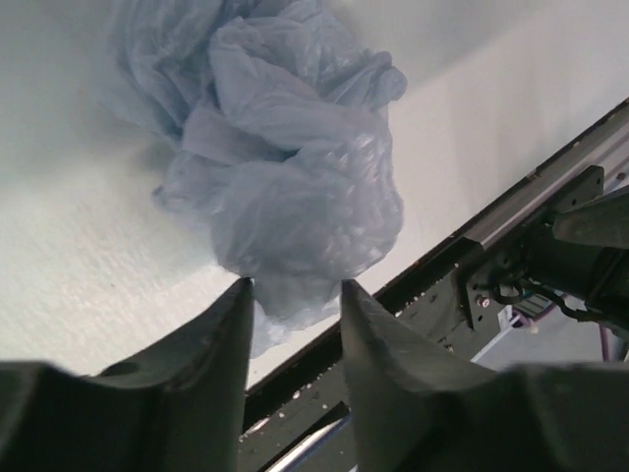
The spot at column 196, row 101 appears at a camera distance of 158 mm.
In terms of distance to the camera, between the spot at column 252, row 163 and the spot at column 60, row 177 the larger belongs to the spot at column 60, row 177.
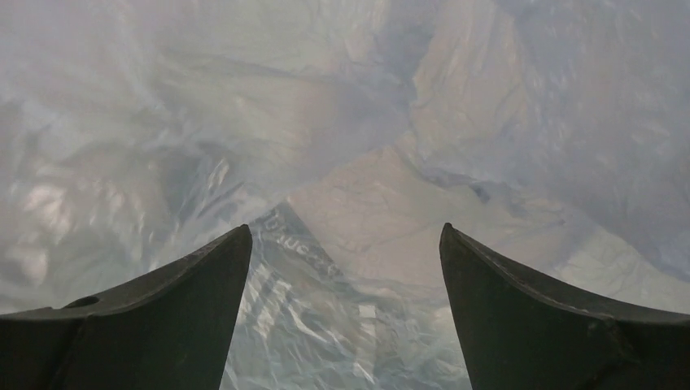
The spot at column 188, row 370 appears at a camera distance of 91 mm.
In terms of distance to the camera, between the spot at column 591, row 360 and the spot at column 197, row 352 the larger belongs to the spot at column 197, row 352.
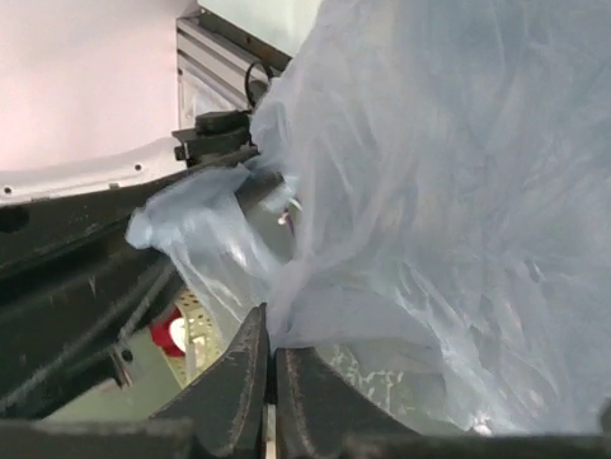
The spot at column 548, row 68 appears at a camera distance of 159 mm.
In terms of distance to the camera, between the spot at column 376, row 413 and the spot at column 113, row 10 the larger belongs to the spot at column 113, row 10.
